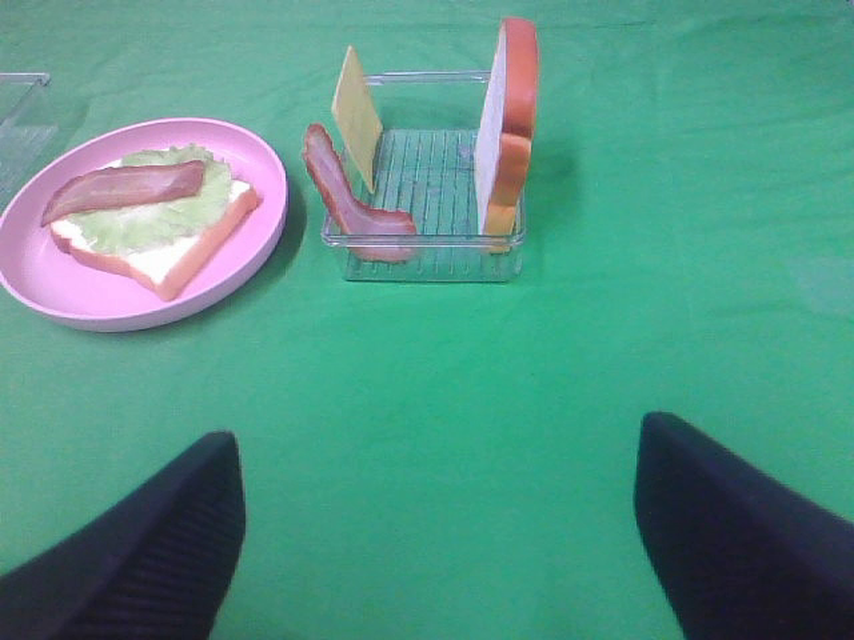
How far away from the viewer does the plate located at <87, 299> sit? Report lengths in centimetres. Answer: 46.2 cm
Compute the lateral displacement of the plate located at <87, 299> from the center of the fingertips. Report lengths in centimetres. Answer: 23.1 cm to the left
